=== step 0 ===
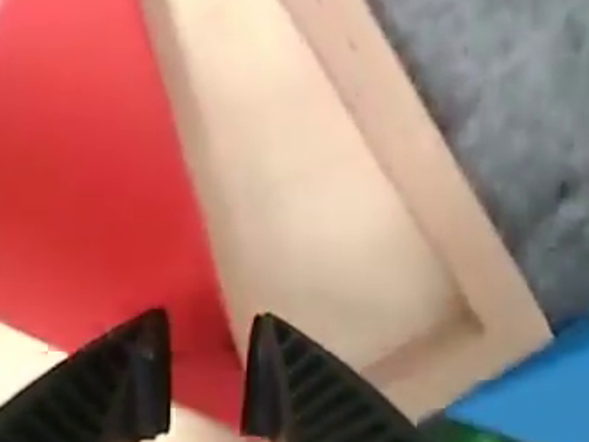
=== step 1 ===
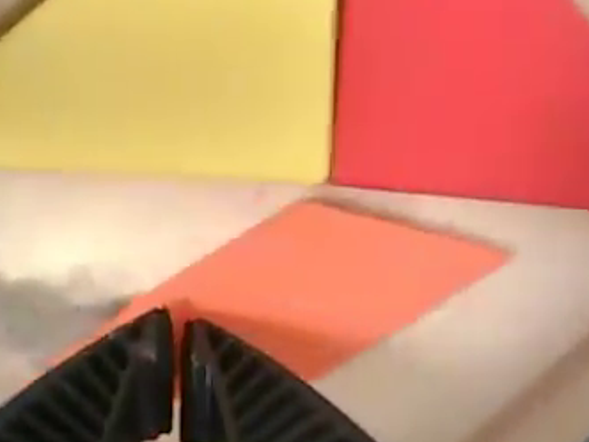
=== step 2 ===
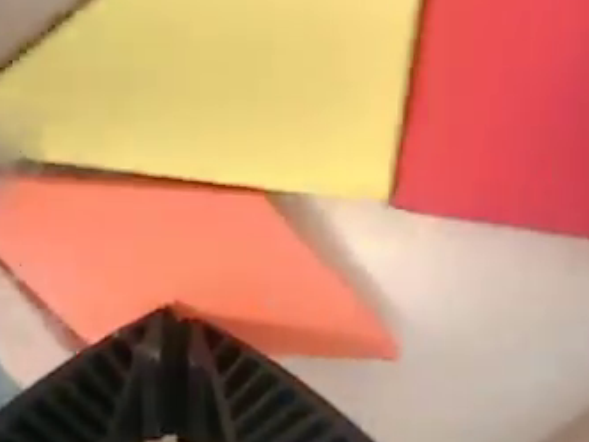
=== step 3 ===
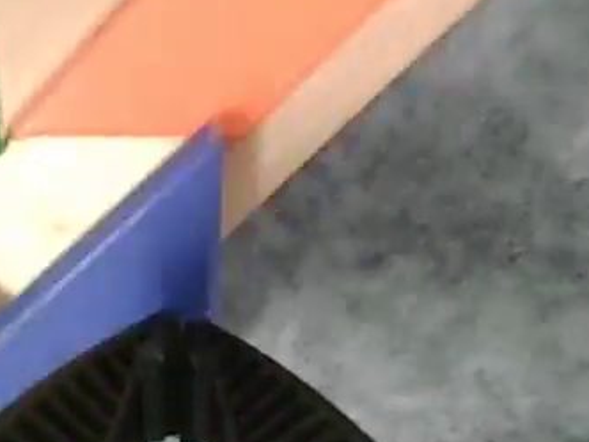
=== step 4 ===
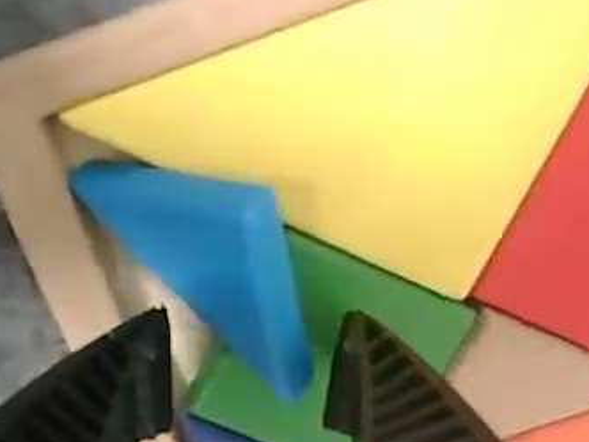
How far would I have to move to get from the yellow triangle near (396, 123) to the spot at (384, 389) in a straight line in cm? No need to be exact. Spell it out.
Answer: four centimetres
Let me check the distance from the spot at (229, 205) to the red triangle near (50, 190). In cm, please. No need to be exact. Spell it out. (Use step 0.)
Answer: three centimetres
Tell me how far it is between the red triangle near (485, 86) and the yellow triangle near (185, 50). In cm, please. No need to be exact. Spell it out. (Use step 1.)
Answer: five centimetres
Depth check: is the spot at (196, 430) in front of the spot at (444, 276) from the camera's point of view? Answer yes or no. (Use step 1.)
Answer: yes
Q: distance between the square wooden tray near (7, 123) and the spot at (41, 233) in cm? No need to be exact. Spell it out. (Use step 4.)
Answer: two centimetres
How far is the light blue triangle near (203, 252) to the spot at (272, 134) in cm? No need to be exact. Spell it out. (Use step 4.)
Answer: two centimetres
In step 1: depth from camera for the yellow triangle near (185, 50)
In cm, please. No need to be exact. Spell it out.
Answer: twelve centimetres
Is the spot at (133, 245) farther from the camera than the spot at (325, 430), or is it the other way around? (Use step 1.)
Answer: the spot at (133, 245)
